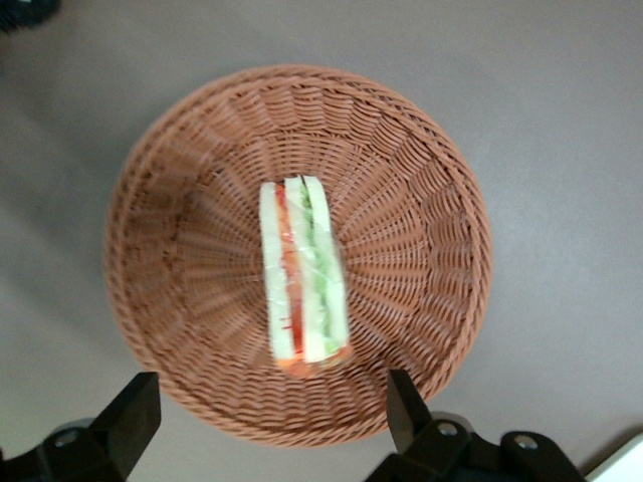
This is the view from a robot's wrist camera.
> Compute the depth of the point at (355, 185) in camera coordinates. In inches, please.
The point at (355, 185) sits about 12.5 in away.
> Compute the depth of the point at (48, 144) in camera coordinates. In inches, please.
The point at (48, 144) sits about 13.3 in away.
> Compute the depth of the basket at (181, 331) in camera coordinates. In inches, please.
The basket at (181, 331) sits about 13.1 in away.
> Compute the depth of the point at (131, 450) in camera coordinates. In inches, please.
The point at (131, 450) sits about 4.8 in away.
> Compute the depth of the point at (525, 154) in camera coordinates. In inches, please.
The point at (525, 154) sits about 12.7 in away.
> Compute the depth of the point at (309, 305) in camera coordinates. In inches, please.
The point at (309, 305) sits about 9.2 in away.
